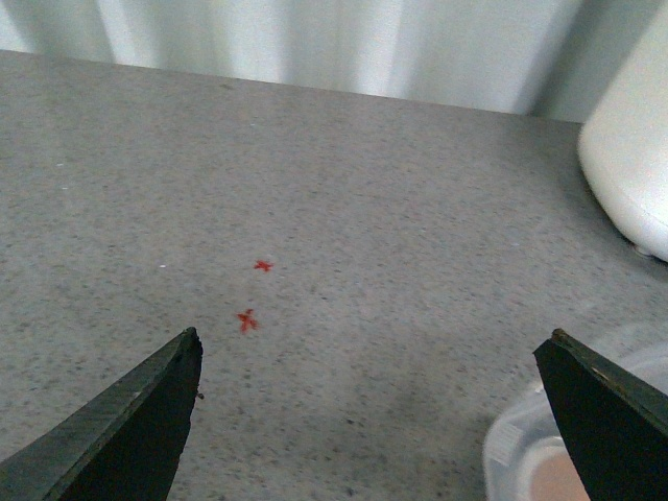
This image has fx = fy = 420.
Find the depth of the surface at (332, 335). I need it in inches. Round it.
10

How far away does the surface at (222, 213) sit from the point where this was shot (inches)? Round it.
13

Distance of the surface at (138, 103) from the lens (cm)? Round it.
45

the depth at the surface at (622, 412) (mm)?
76

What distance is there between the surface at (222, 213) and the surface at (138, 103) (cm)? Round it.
22

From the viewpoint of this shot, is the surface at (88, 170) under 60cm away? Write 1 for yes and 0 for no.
1

